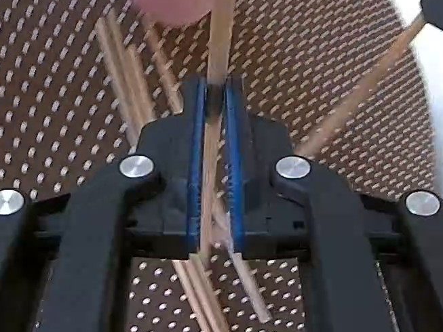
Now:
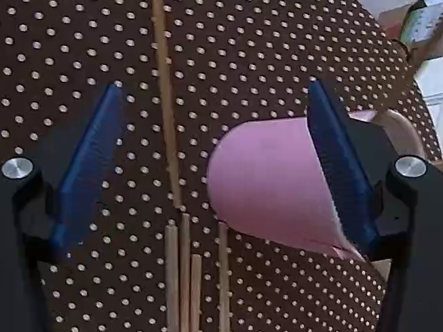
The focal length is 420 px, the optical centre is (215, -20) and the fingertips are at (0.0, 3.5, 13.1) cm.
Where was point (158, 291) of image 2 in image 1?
[105, 85]
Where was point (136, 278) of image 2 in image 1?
[81, 76]
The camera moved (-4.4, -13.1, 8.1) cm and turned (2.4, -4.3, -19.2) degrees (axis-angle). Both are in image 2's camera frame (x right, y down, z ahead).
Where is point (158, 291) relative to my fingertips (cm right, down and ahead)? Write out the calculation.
Same point in image 1: (105, 85)
Lens distortion: too large to triangulate
Depth by eye ~ 20.3 cm
Right of the camera ~ -3.5 cm
Down from the camera ~ 19.2 cm
Offset = (right, down, depth) - fingertips = (-3.5, 19.2, 20.3) - (0.0, 3.5, 13.1) = (-3.5, 15.7, 7.2) cm
Would closing now pinch that exact spot? no
